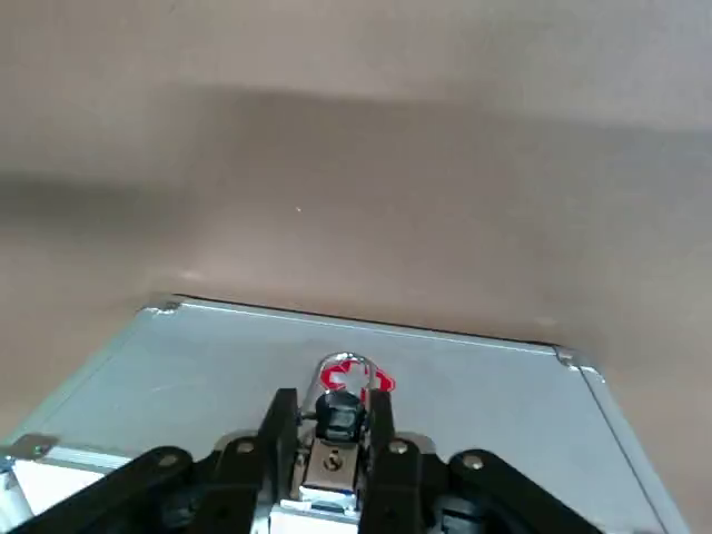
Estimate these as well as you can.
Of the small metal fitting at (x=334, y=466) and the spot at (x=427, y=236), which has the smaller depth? The small metal fitting at (x=334, y=466) is closer.
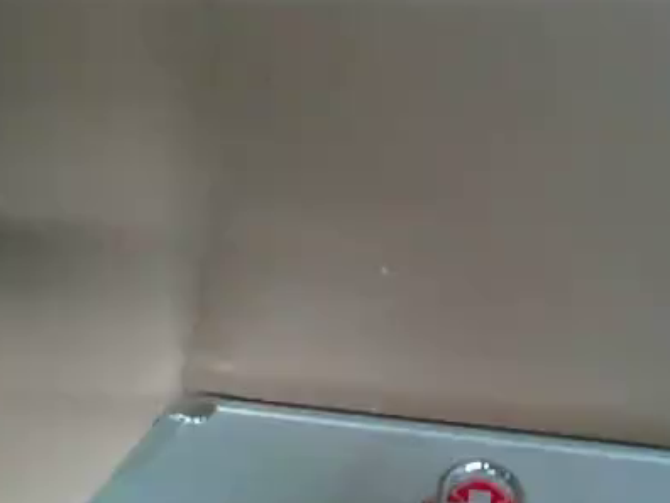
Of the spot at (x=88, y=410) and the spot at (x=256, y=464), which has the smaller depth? The spot at (x=256, y=464) is closer.
